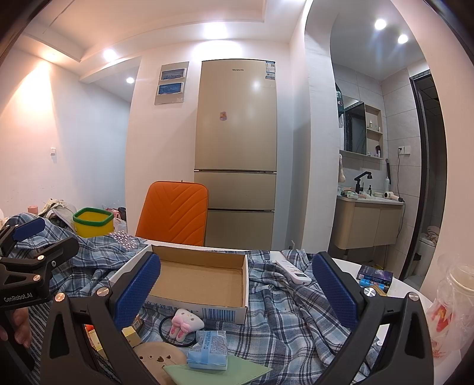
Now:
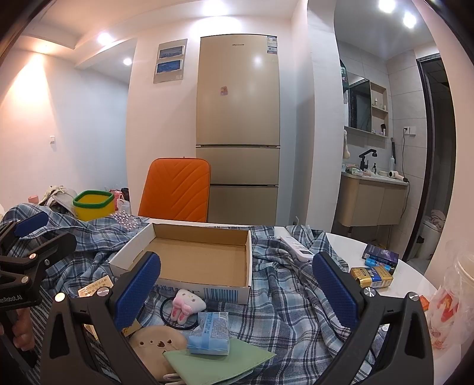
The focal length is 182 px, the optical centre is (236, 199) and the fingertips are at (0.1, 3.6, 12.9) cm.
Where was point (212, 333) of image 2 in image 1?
[211, 348]
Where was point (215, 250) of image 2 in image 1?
[212, 273]
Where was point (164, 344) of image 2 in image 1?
[163, 359]
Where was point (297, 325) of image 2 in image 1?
[293, 343]
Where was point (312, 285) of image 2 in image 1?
[307, 305]
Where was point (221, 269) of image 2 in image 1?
[218, 291]
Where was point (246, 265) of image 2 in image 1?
[243, 287]
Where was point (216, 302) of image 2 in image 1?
[214, 322]
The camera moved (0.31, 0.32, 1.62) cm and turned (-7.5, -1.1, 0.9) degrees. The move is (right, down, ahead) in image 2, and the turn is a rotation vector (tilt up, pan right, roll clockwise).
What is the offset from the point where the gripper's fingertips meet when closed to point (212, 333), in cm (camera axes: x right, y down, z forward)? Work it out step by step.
In image 1: (211, 348)
Lens distortion: too large to triangulate
Depth by eye ≈ 14.7 cm
Right of the camera ≈ -2.5 cm
Down from the camera ≈ 13.5 cm
Offset = (right, down, depth) − fingertips = (-2.5, 13.5, 14.7) − (0.1, 3.6, 12.9) = (-2.6, 9.9, 1.8) cm
If I closed now, would that point be between the fingertips? no
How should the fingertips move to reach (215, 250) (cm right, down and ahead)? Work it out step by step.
In image 1: (212, 273)
Lens distortion: small
Without the rotation = (212, 273) rotated by (7.5, 1.1, -0.9) degrees = (217, 247)
Shift in y = 247 − 250 = -3 px, too small to triangulate
Depth by eye ≈ 38.3 cm
Right of the camera ≈ -4.6 cm
Down from the camera ≈ 11.1 cm
Offset = (right, down, depth) − fingertips = (-4.6, 11.1, 38.3) − (0.1, 3.6, 12.9) = (-4.7, 7.5, 25.4) cm
If I closed now, would that point be between the fingertips? no
